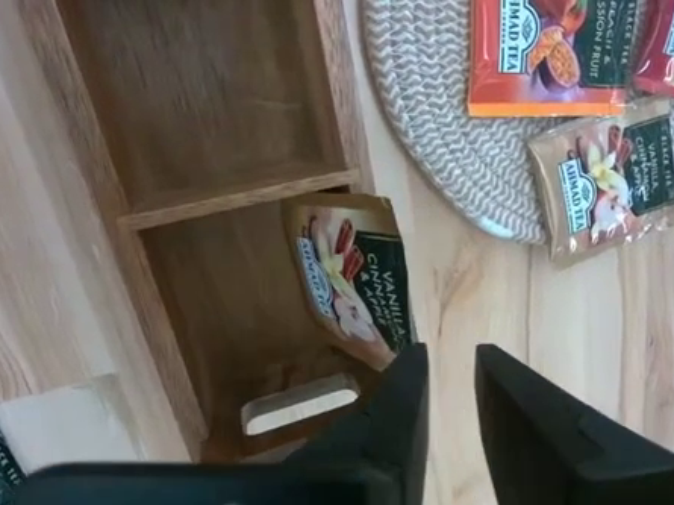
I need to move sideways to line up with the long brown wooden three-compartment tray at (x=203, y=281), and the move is 8.8cm to the left.
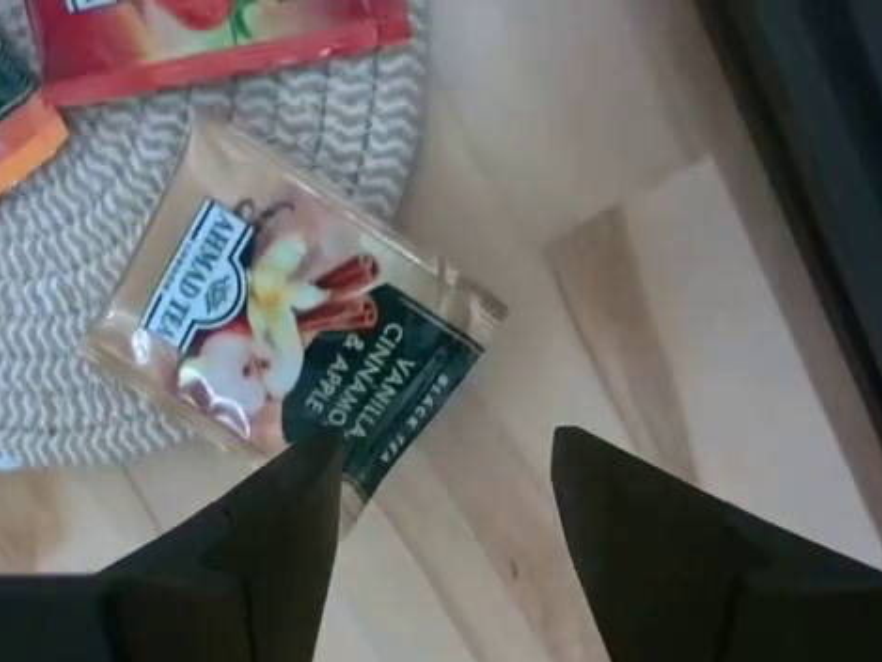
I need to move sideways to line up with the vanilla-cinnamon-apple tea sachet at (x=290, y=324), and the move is 3.2cm to the left.
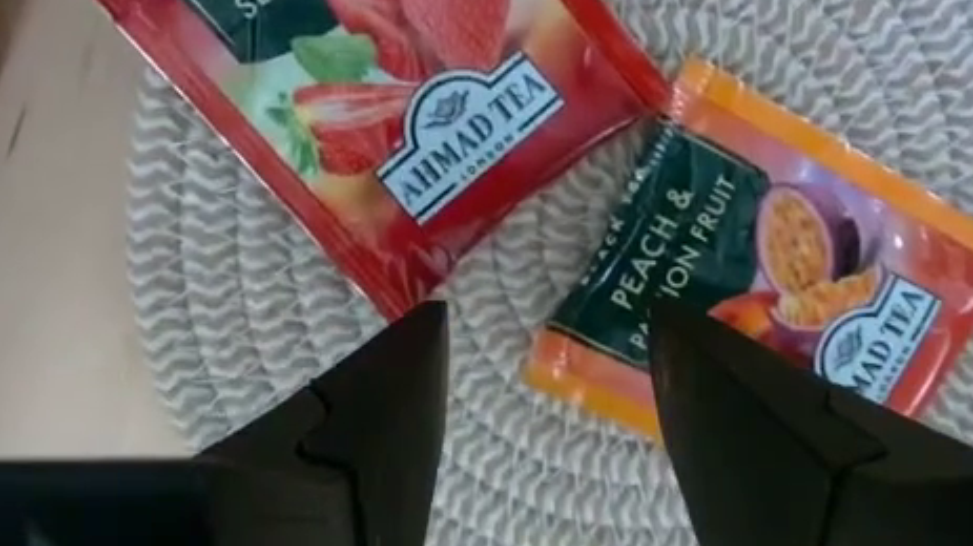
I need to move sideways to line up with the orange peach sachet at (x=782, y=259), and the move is 4.2cm to the right.
